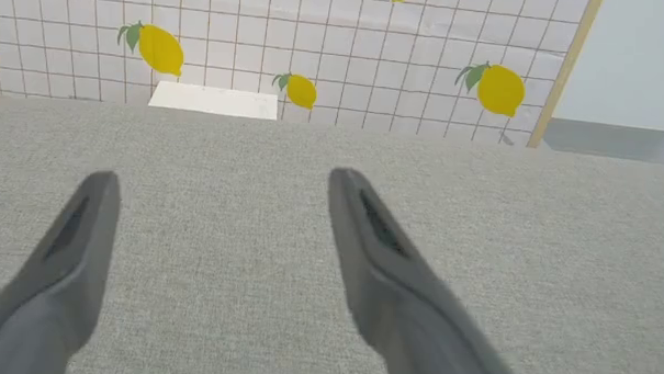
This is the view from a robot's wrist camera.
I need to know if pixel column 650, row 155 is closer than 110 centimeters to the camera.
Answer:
No
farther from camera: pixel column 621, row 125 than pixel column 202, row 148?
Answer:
Yes
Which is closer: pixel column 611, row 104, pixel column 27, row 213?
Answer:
Pixel column 27, row 213
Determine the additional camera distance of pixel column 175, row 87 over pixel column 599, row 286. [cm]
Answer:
58.6 centimeters
